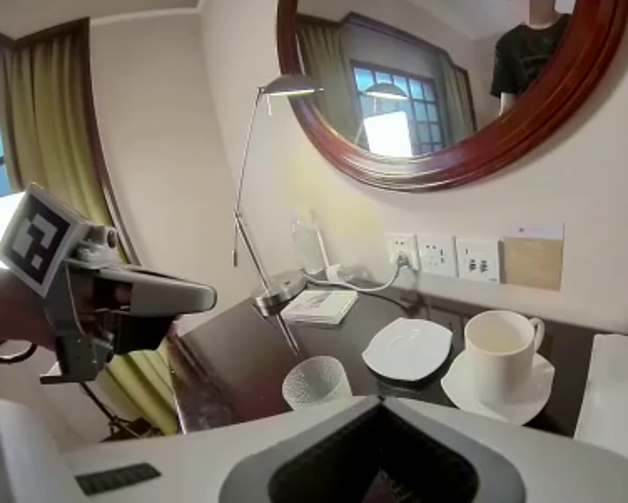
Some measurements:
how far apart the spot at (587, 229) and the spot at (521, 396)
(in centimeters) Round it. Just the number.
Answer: 26
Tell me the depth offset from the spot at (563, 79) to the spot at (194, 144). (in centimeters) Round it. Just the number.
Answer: 107
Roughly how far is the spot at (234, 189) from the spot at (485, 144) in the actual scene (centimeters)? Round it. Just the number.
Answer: 129
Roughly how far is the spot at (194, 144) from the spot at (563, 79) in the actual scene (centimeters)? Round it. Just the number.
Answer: 145
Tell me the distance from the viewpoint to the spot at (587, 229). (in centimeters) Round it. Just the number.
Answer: 23
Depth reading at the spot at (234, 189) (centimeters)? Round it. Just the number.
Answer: 139
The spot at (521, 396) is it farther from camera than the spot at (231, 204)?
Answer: No.
